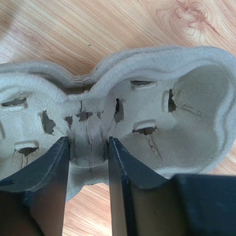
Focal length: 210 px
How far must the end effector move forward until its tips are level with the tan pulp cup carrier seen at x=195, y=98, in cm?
3.2 centimeters.

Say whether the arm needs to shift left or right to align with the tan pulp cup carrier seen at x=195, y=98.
Right.

